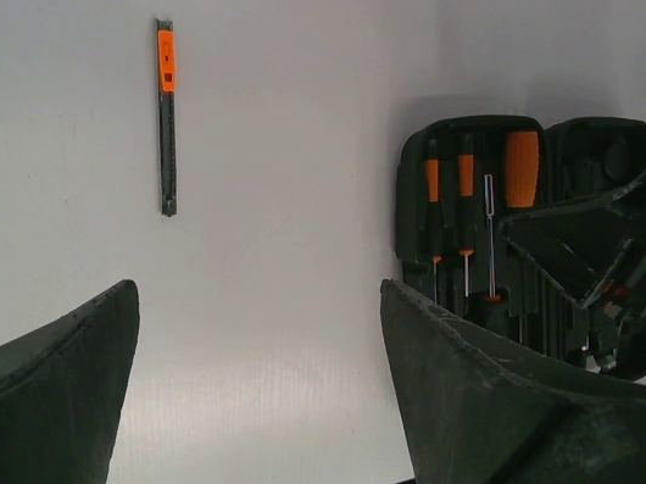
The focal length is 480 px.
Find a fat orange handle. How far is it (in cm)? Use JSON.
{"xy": [521, 143], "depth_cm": 38.5}
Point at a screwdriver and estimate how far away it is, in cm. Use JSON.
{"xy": [430, 159], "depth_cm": 35.8}
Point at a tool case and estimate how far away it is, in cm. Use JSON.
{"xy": [588, 157], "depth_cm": 43.6}
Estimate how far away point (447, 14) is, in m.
0.389
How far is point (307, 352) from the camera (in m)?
0.355
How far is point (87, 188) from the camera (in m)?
0.290
